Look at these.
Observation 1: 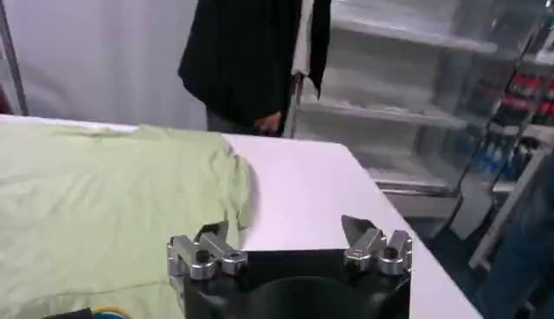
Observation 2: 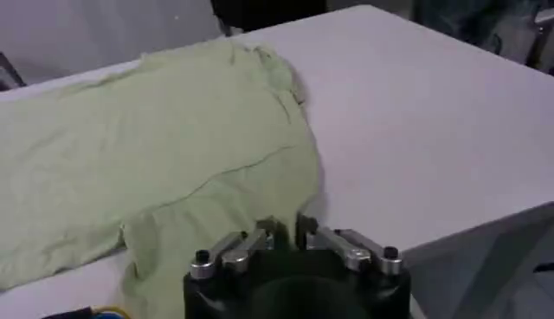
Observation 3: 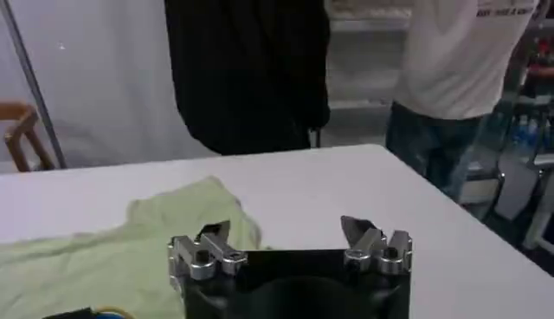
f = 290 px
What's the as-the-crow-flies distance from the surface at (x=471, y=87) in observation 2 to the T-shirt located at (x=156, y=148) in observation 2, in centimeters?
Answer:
36 centimeters
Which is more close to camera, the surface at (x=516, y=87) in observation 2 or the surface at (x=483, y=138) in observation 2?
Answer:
the surface at (x=483, y=138) in observation 2
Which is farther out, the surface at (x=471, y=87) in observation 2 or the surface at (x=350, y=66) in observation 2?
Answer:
the surface at (x=350, y=66) in observation 2
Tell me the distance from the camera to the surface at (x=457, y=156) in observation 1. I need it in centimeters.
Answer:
154 centimeters
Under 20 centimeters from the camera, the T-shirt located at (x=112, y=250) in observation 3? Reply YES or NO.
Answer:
NO
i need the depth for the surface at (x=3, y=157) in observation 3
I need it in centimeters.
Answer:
179 centimeters
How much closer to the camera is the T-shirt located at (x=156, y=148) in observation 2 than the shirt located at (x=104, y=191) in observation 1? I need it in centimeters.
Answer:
12 centimeters
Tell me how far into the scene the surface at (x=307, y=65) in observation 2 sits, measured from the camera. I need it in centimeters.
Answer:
41 centimeters
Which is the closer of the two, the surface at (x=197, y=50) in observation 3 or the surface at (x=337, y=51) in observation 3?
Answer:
the surface at (x=197, y=50) in observation 3
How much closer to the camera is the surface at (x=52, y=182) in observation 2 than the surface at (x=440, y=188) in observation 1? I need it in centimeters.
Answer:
124 centimeters
